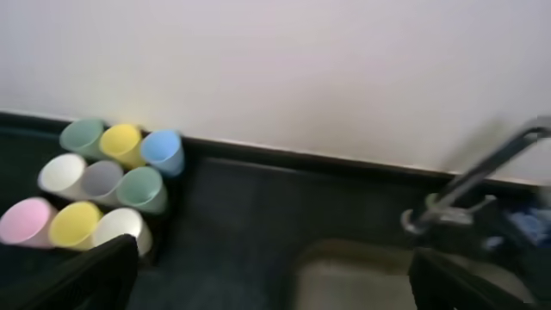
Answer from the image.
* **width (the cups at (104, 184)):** 6.7 centimeters
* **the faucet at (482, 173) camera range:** 40.8 centimeters
